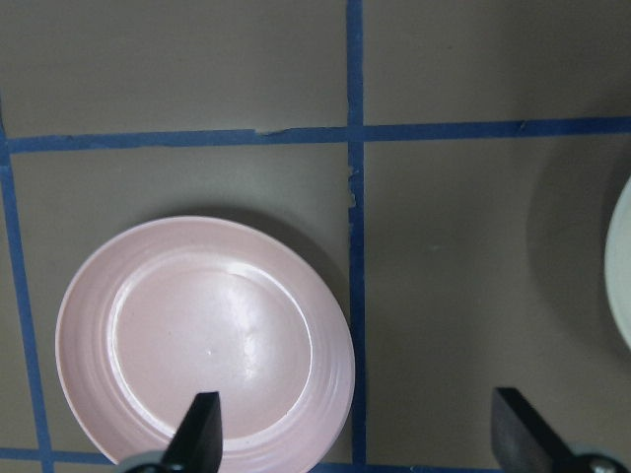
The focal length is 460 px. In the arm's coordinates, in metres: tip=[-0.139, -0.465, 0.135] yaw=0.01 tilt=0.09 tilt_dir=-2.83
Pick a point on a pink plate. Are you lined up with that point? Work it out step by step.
Pink plate: at (187, 305)
Where the gripper would land: (357, 291)
Error right in the picture ≈ -0.118 m
Error up in the picture ≈ -0.010 m
Picture right, in the arm's axes = (cos(yaw), sin(yaw)) = (cos(0.01), sin(0.01)) = (1.000, 0.010)
Picture up, in the arm's axes = (-sin(yaw), cos(yaw)) = (-0.010, 1.000)
Move = error right · picture right + error up · picture up = -0.118 · (1.000, 0.010) + (-0.010) · (-0.010, 1.000) = (-0.118, -0.011) m
New position = tip + move = (-0.139, -0.465) + (-0.118, -0.011) = (-0.257, -0.476) m
Length of the move = √((-0.118)² + (-0.011)²) = 0.119 m
Lined up (within 0.02 m)? 0.119 ≥ 0.02, so no
